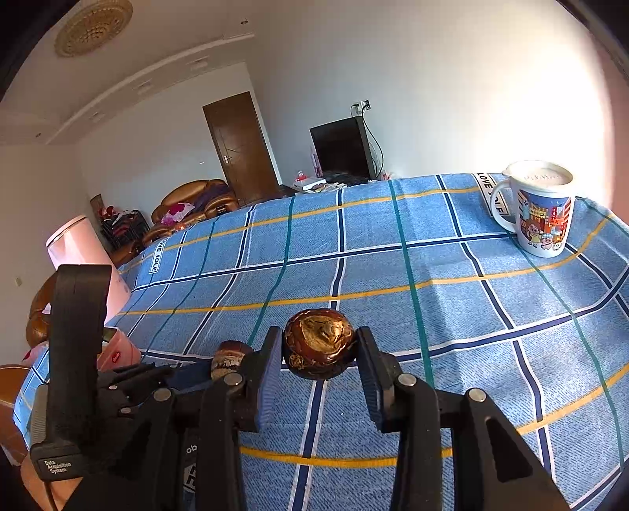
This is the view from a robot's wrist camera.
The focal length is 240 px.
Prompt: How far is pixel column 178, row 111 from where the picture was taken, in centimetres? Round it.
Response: roughly 295 centimetres

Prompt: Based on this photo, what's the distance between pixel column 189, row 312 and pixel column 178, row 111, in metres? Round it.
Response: roughly 4.44 metres

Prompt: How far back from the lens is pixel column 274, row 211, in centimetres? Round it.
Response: roughly 37 centimetres

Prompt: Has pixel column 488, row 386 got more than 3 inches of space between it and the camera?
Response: yep

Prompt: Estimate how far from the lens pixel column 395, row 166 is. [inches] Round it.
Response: roughly 56 inches

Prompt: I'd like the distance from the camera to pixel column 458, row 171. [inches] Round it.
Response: roughly 40 inches

